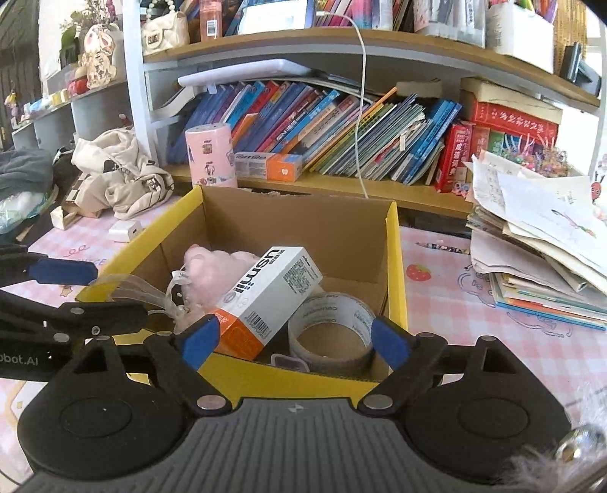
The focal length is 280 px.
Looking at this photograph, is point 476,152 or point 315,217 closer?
point 315,217

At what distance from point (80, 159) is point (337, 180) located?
0.578 meters

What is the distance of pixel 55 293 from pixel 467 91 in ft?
2.769

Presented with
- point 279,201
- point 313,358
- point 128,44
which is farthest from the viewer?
point 128,44

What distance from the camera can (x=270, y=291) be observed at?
0.242 metres

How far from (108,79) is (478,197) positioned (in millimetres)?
782

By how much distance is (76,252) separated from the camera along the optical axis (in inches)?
17.04

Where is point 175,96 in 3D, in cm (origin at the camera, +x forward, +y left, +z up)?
(51.1, 25.5, 33.9)

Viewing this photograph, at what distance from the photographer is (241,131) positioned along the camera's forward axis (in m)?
0.562

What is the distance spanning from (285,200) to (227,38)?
35.3 cm

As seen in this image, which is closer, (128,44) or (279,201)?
(279,201)

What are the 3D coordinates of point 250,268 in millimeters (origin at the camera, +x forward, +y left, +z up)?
(295, 44, -17)

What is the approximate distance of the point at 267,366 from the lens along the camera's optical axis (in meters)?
0.137

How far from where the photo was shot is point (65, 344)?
78 mm

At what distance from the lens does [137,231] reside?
0.469 m

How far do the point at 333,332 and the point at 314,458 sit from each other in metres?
0.259

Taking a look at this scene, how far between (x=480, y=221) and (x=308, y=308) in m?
0.292

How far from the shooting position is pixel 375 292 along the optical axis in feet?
1.120

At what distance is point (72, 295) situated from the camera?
13.39 inches

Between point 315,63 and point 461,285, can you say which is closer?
point 461,285

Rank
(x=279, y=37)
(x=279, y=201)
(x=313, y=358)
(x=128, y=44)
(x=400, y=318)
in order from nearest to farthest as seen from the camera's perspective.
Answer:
(x=400, y=318), (x=313, y=358), (x=279, y=201), (x=279, y=37), (x=128, y=44)

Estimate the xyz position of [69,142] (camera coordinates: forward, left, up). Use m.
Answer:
(0.927, 1.032, 0.507)

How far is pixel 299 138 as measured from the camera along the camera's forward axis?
542 mm
